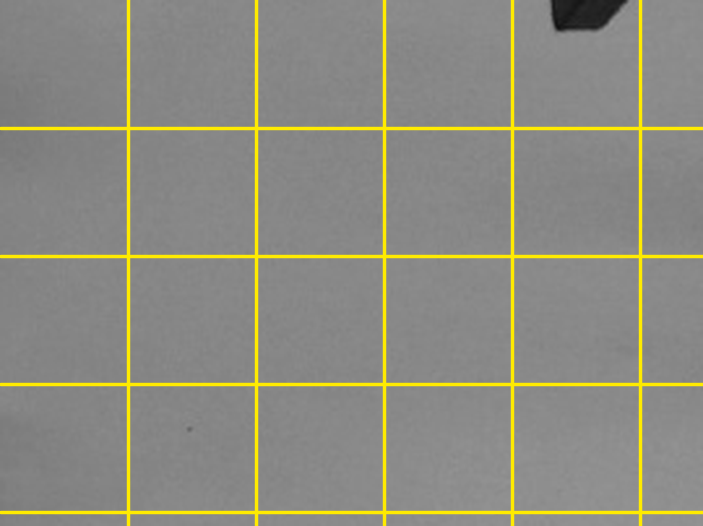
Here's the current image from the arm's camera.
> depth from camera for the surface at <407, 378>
58.6 cm
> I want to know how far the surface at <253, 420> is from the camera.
55.9 cm
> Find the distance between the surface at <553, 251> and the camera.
62.8 cm
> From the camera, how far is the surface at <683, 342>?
63.0 cm
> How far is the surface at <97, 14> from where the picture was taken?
60.6 cm
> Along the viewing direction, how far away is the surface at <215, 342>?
56.7 cm
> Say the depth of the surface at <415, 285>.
60.3 cm
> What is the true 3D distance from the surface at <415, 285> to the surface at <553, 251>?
8.7 cm
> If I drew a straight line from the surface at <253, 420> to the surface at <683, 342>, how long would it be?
25.9 cm
